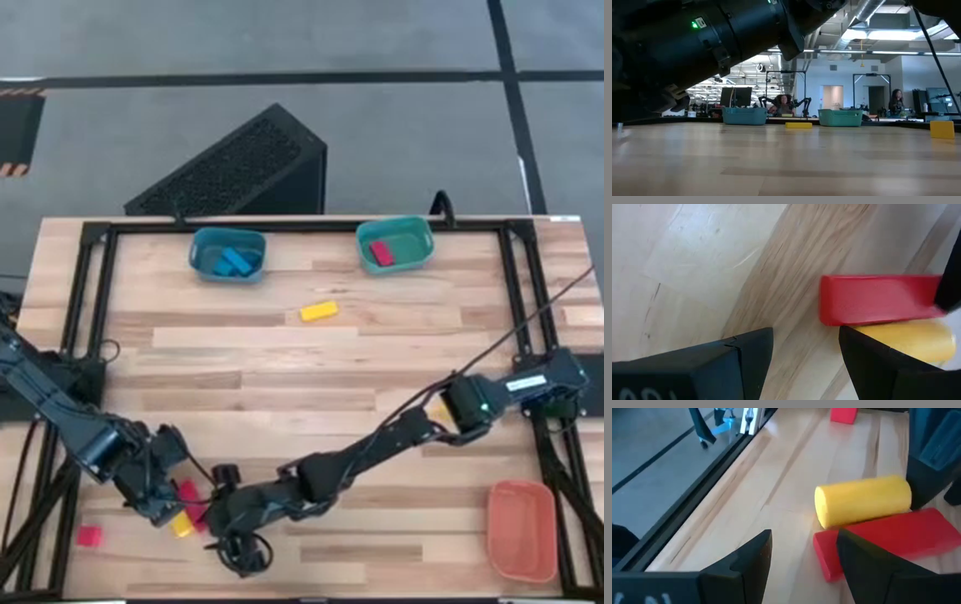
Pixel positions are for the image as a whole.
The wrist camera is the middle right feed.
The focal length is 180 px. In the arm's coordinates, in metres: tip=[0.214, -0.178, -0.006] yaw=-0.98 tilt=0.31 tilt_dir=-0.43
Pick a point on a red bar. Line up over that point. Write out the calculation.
Red bar: pixel (879, 299)
Where the gripper would land: (802, 332)
Offset right in the image ≈ 0.044 m
Offset up in the image ≈ 0.021 m
Image right, in the arm's axes = (cos(yaw), sin(yaw)) = (cos(-0.98), sin(-0.98)) = (0.557, -0.830)
Image up, in the arm's axes = (-sin(yaw), cos(yaw)) = (0.830, 0.557)
Move = offset right · image right + offset up · image up = 0.044 · (0.557, -0.830) + 0.021 · (0.830, 0.557) = (0.042, -0.025) m
New position = tip + move = (0.214, -0.178) + (0.042, -0.025) = (0.256, -0.203) m
Length of the move = √(0.042² + (-0.025)²) = 0.049 m
Already lined up (within 0.02 m)? 0.049 ≥ 0.02, so no
